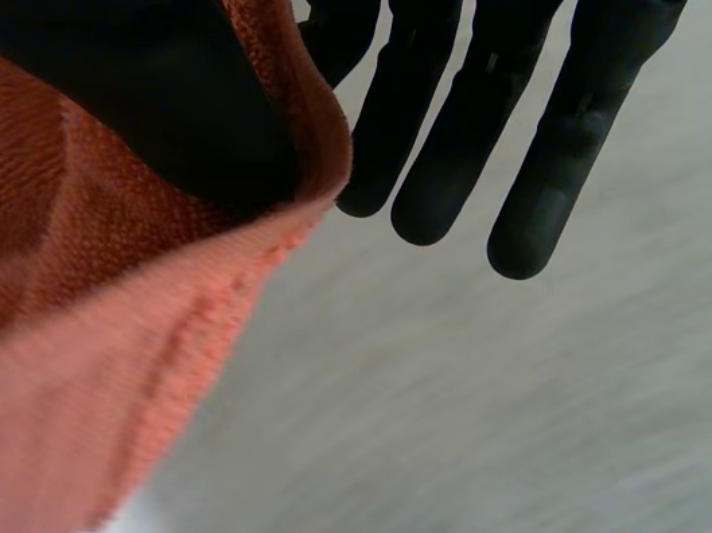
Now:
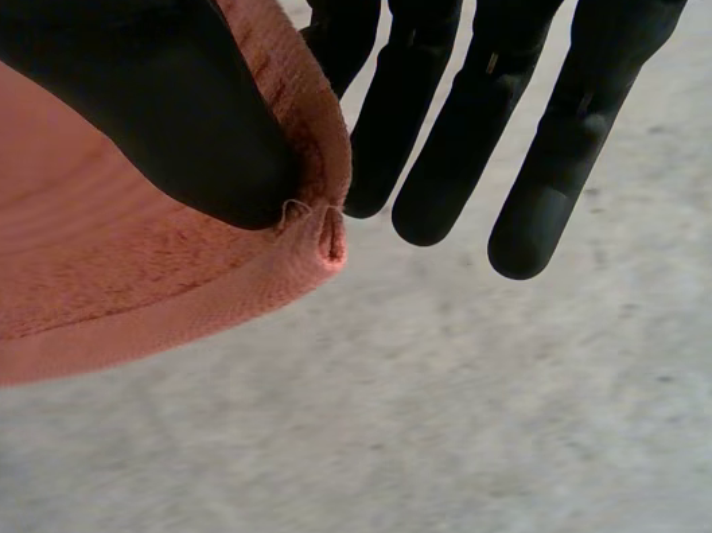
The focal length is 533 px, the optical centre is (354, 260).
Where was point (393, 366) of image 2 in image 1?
[578, 285]
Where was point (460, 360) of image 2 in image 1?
[652, 286]
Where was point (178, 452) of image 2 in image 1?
[364, 343]
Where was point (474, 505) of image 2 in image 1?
[645, 433]
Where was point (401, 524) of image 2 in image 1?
[567, 438]
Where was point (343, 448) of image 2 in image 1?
[517, 359]
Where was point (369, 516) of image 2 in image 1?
[535, 425]
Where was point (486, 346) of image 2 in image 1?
[684, 275]
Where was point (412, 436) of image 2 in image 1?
[589, 357]
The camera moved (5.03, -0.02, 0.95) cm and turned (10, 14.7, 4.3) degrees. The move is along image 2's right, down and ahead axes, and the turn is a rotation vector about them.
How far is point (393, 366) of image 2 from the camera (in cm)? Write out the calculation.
Match in image 1: (578, 285)
Lens distortion: small
Corrected for the turn = (578, 285) rotated by (-10, -14.7, -4.3) degrees = (437, 364)
Disparity in x = 437 - 393 = 44 px
Pixels from centre = 437 - 354 = 83 px
Depth = (focal length * move right - pixels from centre * move ahead) / disparity = (533 * 5.03 - 83 * 0.95) / 44 = (2680.99 - 78.85) / 44 = 2602.14 / 44 = 59.1 cm
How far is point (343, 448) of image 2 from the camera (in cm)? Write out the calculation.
Match in image 1: (517, 359)
Lens distortion: small
Corrected for the turn = (517, 359) rotated by (-10, -14.7, -4.3) degrees = (390, 445)
Disparity in x = 390 - 343 = 47 px
Pixels from centre = 390 - 354 = 36 px
Depth = (focal length * move right - pixels from centre * move ahead) / disparity = (533 * 5.03 - 36 * 0.95) / 47 = (2680.99 - 34.2) / 47 = 2646.79 / 47 = 56.3 cm
